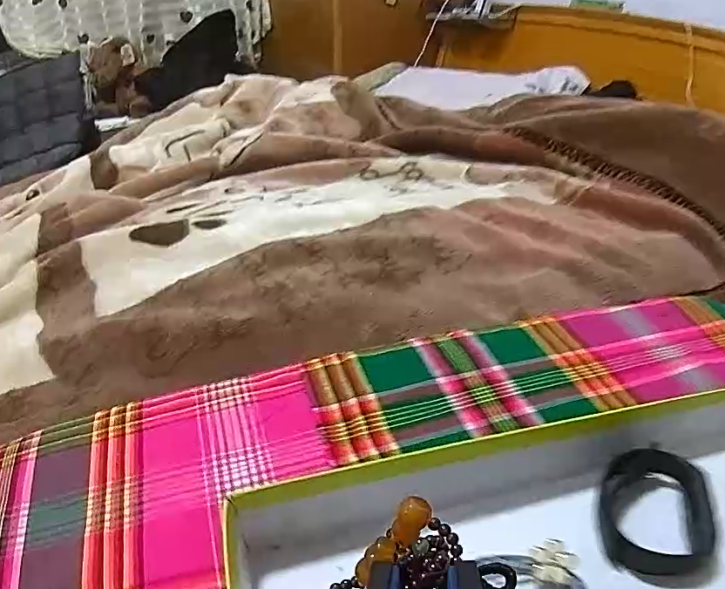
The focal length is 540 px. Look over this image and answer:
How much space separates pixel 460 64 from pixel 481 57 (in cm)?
11.2

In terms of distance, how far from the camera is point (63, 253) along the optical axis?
0.624 metres

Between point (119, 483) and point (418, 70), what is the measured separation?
1.695 metres

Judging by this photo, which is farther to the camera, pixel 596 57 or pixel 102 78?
pixel 102 78

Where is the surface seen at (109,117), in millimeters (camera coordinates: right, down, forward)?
(-1066, -810, 2022)

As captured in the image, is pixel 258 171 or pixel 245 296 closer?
pixel 245 296

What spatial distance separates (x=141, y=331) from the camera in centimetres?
46.6

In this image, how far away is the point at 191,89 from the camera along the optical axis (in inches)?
80.99

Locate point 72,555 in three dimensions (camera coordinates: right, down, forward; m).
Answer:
(-0.135, 0.106, 0.195)

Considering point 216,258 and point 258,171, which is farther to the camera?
point 258,171

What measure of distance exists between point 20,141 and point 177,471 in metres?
2.244

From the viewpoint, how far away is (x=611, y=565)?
6.93 inches

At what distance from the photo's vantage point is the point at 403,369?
301 mm

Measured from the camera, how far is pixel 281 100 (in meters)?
1.205

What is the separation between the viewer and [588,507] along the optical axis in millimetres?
205

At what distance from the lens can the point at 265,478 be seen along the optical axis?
0.233m

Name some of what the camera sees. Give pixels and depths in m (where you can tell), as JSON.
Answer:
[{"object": "brown blanket", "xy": [303, 239], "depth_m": 0.612}, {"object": "dark bead bracelet", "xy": [412, 522]}, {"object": "white tray", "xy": [695, 411], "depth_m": 0.226}]

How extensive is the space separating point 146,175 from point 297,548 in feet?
2.860
